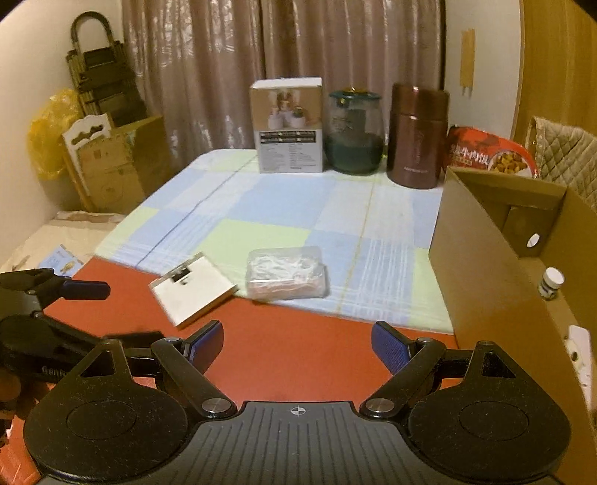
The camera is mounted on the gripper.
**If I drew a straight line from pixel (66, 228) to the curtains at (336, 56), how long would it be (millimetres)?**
About 1576 mm, straight-line.

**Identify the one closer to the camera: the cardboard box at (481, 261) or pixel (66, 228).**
The cardboard box at (481, 261) is in front.

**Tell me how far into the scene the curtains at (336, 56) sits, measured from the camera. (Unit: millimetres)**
1102 mm or so.

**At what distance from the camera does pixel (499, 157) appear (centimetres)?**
I'd say 39.9 cm.

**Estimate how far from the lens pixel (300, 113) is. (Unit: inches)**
Somewhere near 18.5 in.

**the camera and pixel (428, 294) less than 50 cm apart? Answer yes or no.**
yes

